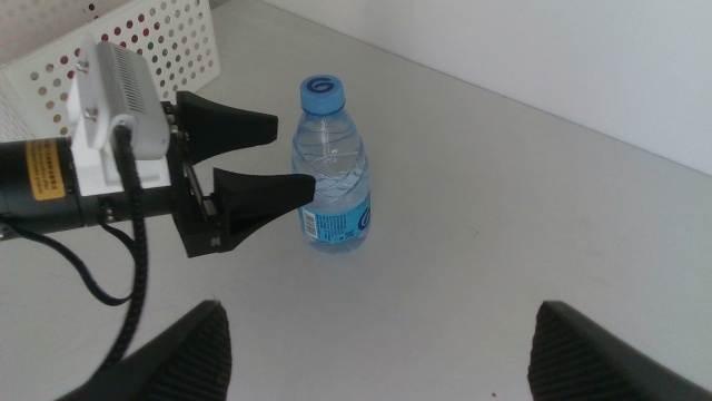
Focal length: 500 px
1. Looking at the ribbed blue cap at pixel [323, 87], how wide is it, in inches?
roughly 1.2 in
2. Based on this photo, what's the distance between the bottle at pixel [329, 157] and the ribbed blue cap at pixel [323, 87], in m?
The distance is about 0.052 m.
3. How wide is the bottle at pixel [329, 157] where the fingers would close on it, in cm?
It's about 5.9 cm across.
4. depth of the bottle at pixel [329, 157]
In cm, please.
37.6 cm, roughly.
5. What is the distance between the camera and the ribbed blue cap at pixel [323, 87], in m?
It's 0.357 m away.
